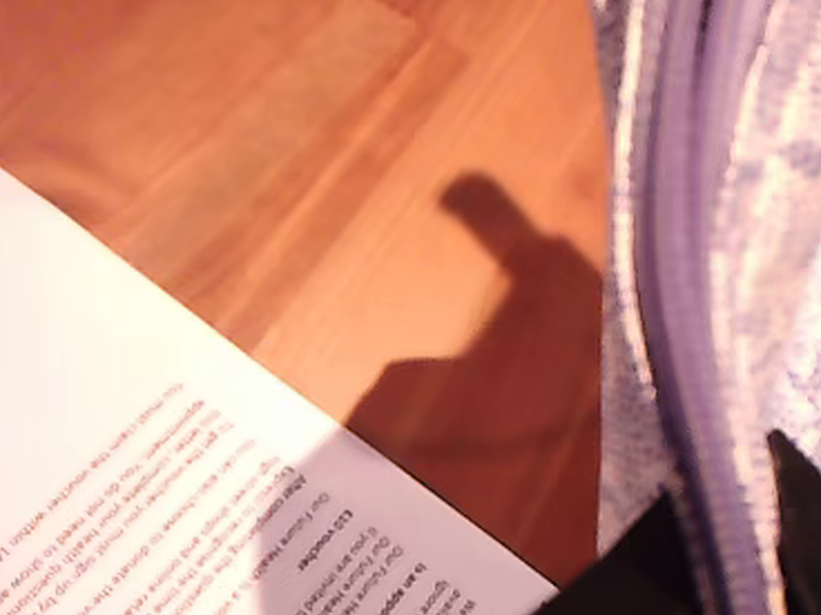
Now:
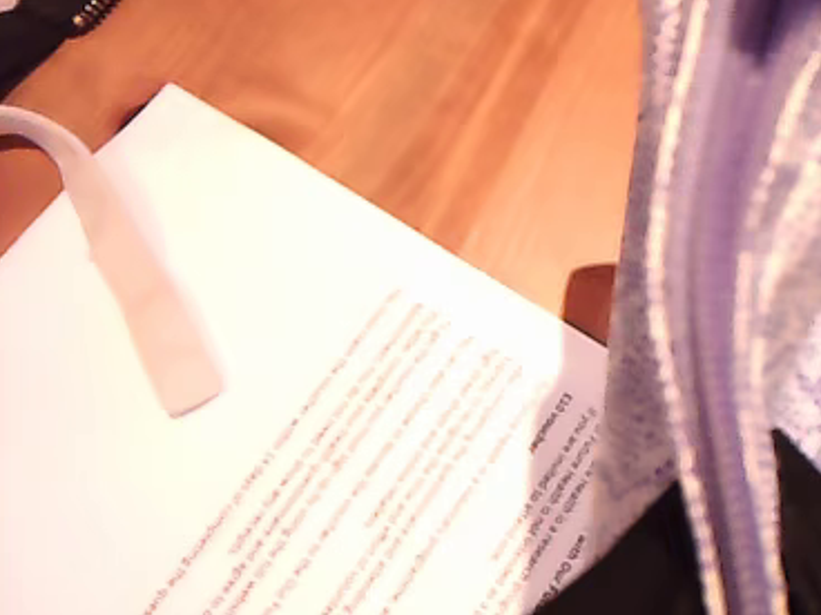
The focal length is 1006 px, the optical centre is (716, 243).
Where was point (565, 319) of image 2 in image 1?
[355, 431]
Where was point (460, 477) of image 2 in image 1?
[219, 591]
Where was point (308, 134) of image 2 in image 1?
[106, 212]
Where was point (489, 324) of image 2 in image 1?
[275, 429]
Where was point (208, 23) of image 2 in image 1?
[13, 82]
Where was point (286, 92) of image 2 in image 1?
[88, 165]
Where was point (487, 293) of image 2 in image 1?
[278, 397]
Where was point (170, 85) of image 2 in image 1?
out of view
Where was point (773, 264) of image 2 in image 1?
moved
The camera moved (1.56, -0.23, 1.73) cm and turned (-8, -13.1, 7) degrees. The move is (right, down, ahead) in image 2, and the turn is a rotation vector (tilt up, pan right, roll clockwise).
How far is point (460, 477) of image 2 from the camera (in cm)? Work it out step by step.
Match in image 1: (219, 591)
Lens distortion: small
Corrected for the turn = (219, 591) rotated by (8, 13.1, -7) degrees = (525, 458)
Disparity in x = 525 - 460 = 65 px
Pixels from centre = 525 - 716 = -191 px
Depth = (focal length * move right - pixels from centre * move ahead) / disparity = (1006 * 1.56 - (-191) * 1.73) / 65 = (1569.36 - (-330.43)) / 65 = 1899.79 / 65 = 29.2 cm
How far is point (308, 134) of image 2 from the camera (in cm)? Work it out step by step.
Match in image 1: (106, 212)
Lens distortion: small
Corrected for the turn = (106, 212) rotated by (8, 13.1, -7) degrees = (375, 135)
Disparity in x = 375 - 308 = 67 px
Pixels from centre = 375 - 716 = -341 px
Depth = (focal length * move right - pixels from centre * move ahead) / disparity = (1006 * 1.56 - (-341) * 1.73) / 67 = (1569.36 - (-589.93)) / 67 = 2159.29 / 67 = 32.2 cm
